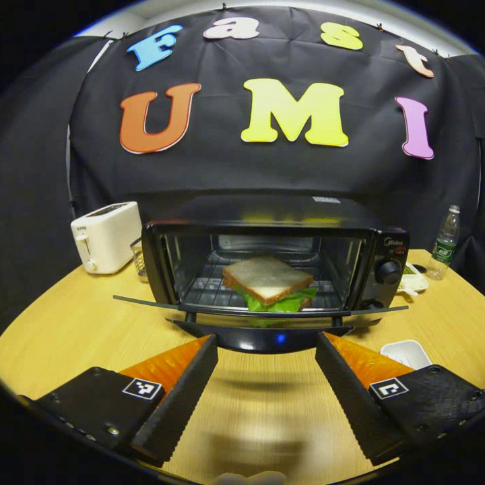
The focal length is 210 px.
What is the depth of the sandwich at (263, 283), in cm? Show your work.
Actual size: about 13.6 cm
Edges: (223, 283), (310, 283)
Size in the image = 310 - 223 = 87 px
Depth = focal length * actual size / size in the image = 210 * 13.6 / 87 = 32.8 cm
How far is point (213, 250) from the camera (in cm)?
44.3
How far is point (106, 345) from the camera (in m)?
0.230
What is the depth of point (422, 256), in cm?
54.6
